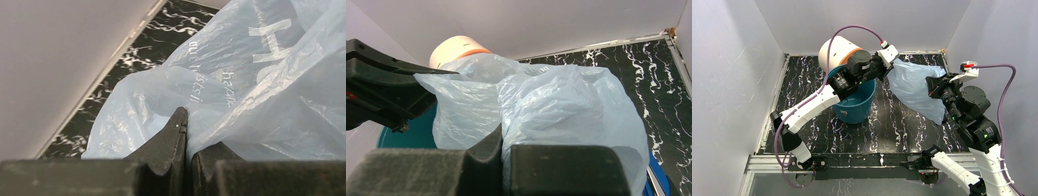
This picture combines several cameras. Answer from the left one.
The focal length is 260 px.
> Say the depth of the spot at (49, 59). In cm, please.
60.0 cm
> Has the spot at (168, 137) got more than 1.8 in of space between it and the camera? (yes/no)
yes
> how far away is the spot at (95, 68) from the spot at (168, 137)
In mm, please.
656 mm
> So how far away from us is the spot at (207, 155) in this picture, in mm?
81 mm
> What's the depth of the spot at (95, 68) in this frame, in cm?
71.4 cm
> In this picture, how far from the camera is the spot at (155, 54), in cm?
70.0 cm
